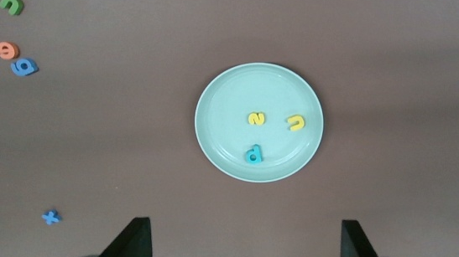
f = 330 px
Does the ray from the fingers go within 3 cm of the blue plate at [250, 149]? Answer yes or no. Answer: No
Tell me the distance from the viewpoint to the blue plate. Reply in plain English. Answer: It's about 53.6 cm away.
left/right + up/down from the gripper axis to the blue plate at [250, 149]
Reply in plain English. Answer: You'd move 1.9 cm to the left and 4.9 cm down.
